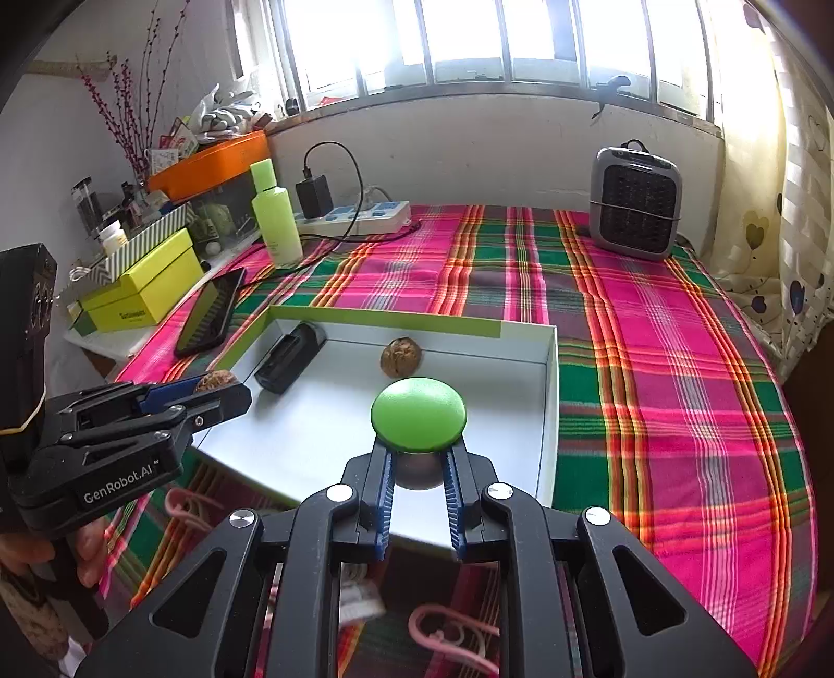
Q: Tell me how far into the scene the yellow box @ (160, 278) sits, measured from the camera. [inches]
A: It's 14.8 in away.
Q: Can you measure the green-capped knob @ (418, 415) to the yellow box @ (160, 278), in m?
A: Estimated: 0.496 m.
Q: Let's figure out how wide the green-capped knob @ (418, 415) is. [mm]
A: That'd be about 33 mm.
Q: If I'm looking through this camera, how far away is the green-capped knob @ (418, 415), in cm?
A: I'd estimate 10.9 cm.
